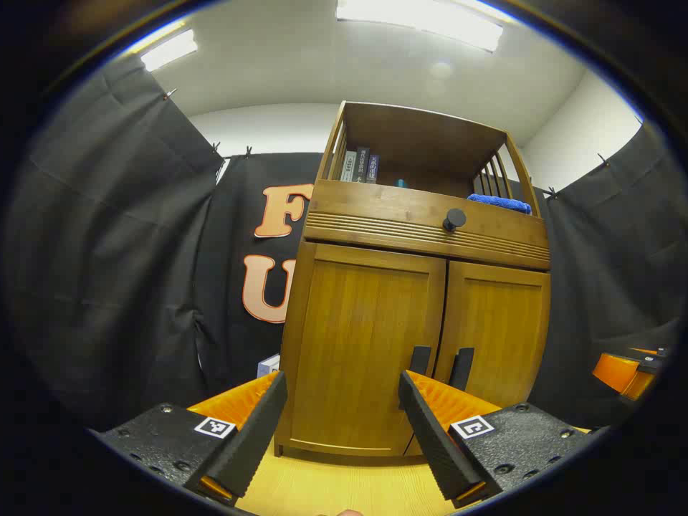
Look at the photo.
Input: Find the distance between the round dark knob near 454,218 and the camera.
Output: The camera is 38.9cm from the round dark knob near 454,218.
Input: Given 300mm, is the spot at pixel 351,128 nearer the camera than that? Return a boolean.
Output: false
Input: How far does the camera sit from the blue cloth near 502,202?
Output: The depth is 45.5cm.
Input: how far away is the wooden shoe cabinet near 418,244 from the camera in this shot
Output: Approximately 41.8cm.
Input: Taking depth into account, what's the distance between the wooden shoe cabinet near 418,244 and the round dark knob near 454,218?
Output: About 8.8cm apart.
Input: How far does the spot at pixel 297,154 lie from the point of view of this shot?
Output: Approximately 110.7cm.
